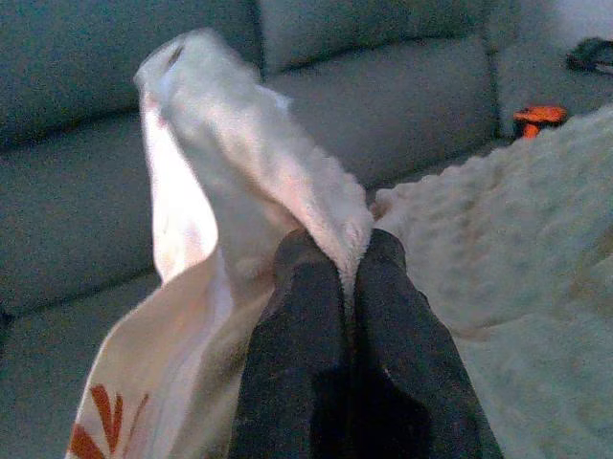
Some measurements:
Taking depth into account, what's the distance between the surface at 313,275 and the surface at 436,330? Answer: 2.3 cm
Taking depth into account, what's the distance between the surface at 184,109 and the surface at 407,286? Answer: 11.0 cm
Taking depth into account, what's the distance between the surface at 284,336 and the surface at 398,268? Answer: 2.7 cm
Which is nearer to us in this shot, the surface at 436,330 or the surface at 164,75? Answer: The surface at 436,330
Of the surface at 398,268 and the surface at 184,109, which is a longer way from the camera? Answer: The surface at 184,109
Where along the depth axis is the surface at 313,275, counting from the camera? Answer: 7.1 cm
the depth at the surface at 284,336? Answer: 6.1 cm
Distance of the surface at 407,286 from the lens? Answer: 7.1 cm
